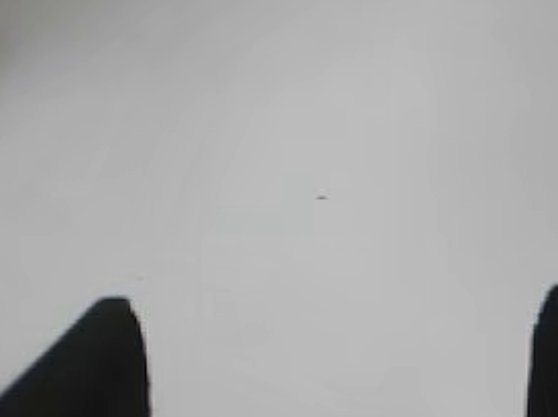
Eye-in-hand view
Prompt: From where this photo was taken, how far away is point [406, 39] in centimeters? Just the number.
Response: 28.2

Prompt: Which is nearest the camera out of point [536, 385] and point [408, 135]?
Response: point [536, 385]

Prompt: How far back from the lens is point [247, 76] in centimeters? Just the number.
Response: 28.6

Prompt: Give me the range from the camera to point [465, 259]. Measure in centimeters. Just the number.
Response: 28.9

